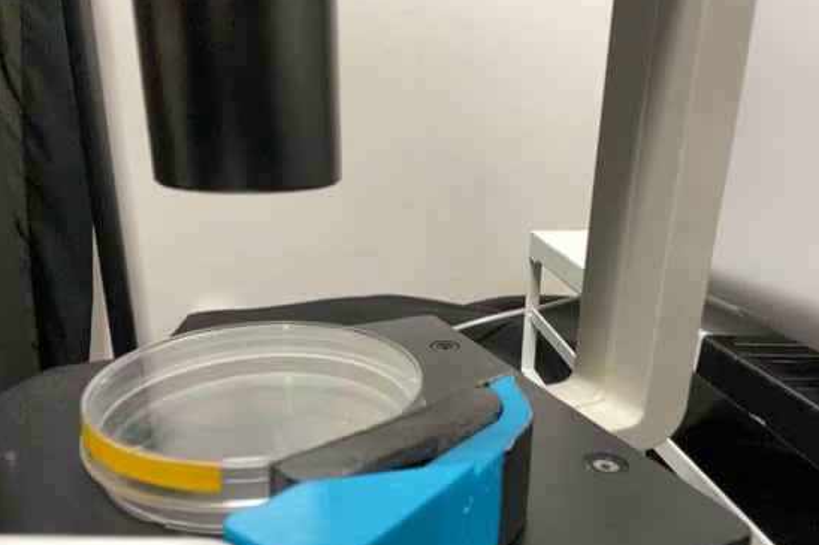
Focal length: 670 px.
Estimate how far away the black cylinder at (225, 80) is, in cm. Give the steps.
Physical size ≈ 4.0 cm
Edge pixels: (143, 83), (337, 77)
Apparent size = √((337 - 143)² + (83 - 77)²) = 194 px
Depth = focal length · physical size / apparent size = 670 · 4.0 / 194 = 13.8 cm
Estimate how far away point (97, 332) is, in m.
1.070
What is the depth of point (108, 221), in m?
1.016
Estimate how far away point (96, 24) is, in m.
0.953
